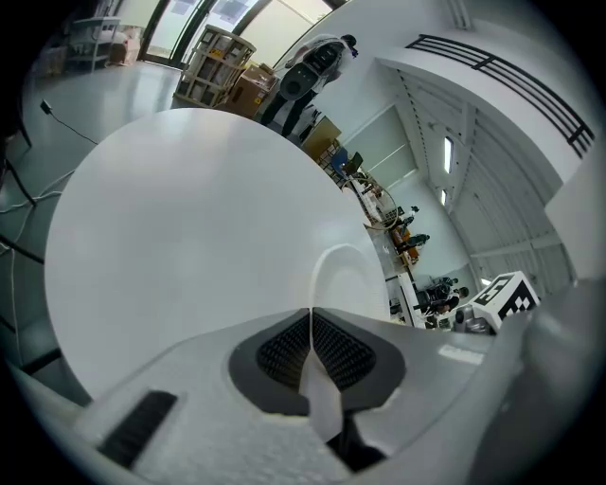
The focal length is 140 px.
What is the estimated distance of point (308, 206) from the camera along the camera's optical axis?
240 millimetres

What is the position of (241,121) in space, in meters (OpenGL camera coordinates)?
(-0.122, 0.220, -0.208)

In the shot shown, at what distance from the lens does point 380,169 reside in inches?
192.23

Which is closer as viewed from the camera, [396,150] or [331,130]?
[331,130]

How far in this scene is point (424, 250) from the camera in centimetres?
468.2

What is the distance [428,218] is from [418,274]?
7.272 ft

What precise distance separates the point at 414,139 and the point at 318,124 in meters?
3.854

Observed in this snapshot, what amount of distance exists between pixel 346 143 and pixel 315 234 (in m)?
4.551

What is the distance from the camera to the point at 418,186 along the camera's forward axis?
480.2 cm

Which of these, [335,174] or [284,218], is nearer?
[284,218]

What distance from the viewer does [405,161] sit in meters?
4.669

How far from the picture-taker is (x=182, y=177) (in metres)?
0.105

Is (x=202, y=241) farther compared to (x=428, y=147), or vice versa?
(x=428, y=147)

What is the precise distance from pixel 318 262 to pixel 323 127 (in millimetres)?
3689

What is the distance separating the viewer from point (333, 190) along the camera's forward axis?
0.350m

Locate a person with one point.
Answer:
[297, 110]

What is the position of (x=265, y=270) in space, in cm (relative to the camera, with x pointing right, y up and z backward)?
(-4.1, -3.0, -13.6)

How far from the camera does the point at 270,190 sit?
0.189m
